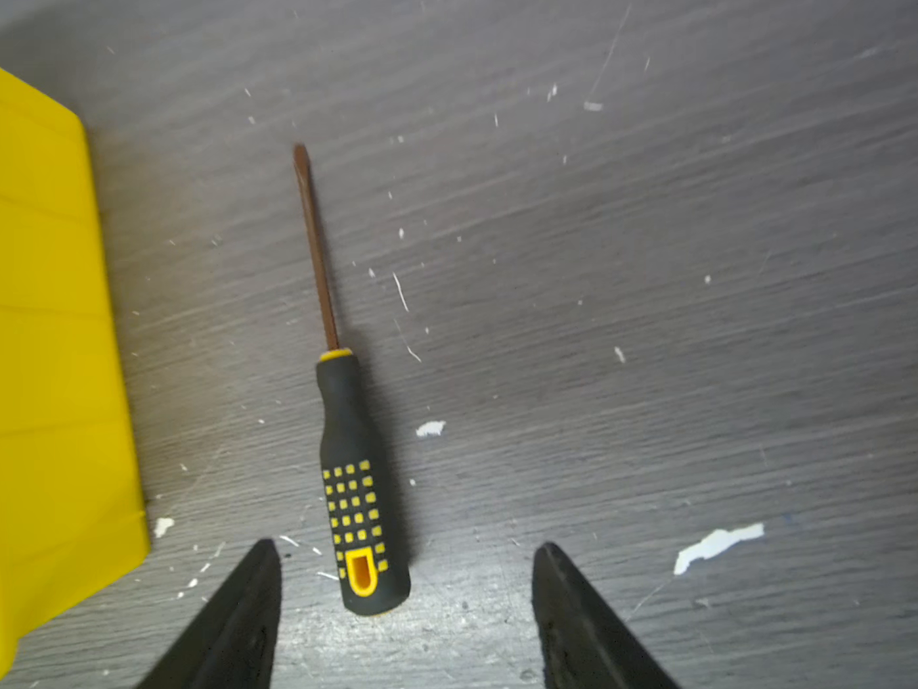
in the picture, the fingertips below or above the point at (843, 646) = above
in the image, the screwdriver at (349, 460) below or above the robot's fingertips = above
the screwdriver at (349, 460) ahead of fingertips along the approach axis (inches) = 2.6
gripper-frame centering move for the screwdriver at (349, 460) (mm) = left 29, then down 38
